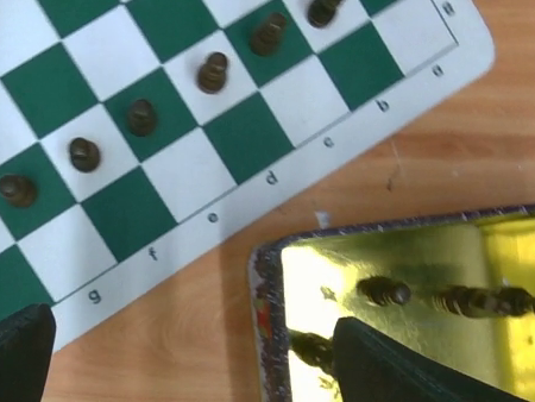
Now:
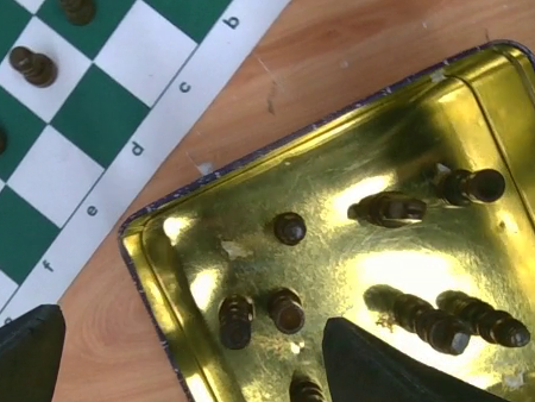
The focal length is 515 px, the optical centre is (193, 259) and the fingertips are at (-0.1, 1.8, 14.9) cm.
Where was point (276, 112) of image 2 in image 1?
[392, 191]
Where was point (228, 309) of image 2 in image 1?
[312, 346]
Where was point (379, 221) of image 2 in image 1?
[459, 308]
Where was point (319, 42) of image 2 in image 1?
[441, 148]
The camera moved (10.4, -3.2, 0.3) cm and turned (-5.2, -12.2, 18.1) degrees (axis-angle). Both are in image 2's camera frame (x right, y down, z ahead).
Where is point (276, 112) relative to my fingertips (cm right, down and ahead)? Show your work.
Same point in image 1: (392, 191)
Lens distortion: small
Corrected for the turn = (392, 191) rotated by (5.2, 12.2, -18.1) degrees = (491, 47)
Parallax in x = 491 - 276 = 215 px
Pixels from centre = 491 - 193 = 298 px
Depth = (focal length * move right - pixels from centre * move ahead) / parallax = (515 * 10.4 - 298 * 0.3) / 215 = (5356 - 89.4) / 215 = 5266.6 / 215 = 24.5 cm
Right of the camera = (x - centre x) * depth / focal length = (276 - 193) * 24.5 / 515 = 3.9 cm
Down from the camera = (y - centre y) * depth / focal length = (112 - 259) * 24.5 / 515 = -7.0 cm
Offset = (right, down, depth) - fingertips = (3.9, -7.0, 24.5) - (-0.1, 1.8, 14.9) = (4.0, -8.8, 9.6) cm
Would the fingertips close on that exact spot? no
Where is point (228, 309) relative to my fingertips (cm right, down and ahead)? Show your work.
Same point in image 1: (312, 346)
Lens distortion: small
Corrected for the turn = (312, 346) rotated by (5.2, 12.2, -18.1) degrees = (448, 242)
Parallax in x = 448 - 228 = 220 px
Pixels from centre = 448 - 193 = 255 px
Depth = (focal length * move right - pixels from centre * move ahead) / parallax = (515 * 10.4 - 255 * 0.3) / 220 = (5356 - 76.5) / 220 = 5279.5 / 220 = 24.0 cm
Right of the camera = (x - centre x) * depth / focal length = (228 - 193) * 24.0 / 515 = 1.6 cm
Down from the camera = (y - centre y) * depth / focal length = (309 - 259) * 24.0 / 515 = 2.3 cm
Offset = (right, down, depth) - fingertips = (1.6, 2.3, 24.0) - (-0.1, 1.8, 14.9) = (1.7, 0.5, 9.1) cm
Would the fingertips close on that exact spot? no
